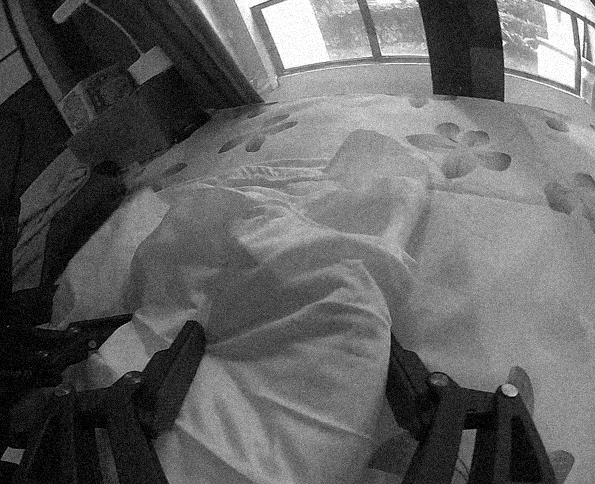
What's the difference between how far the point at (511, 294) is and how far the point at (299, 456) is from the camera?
39 mm

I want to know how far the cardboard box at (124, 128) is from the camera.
370 mm

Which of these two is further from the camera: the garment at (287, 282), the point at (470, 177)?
The point at (470, 177)

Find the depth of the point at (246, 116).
388 mm

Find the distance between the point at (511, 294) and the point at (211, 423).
148 mm

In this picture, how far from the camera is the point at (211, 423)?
71 mm

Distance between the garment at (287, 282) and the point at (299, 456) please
64 mm

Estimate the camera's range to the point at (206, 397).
81 mm

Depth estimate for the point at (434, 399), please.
63 mm

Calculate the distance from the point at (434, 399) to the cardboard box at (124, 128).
531 mm

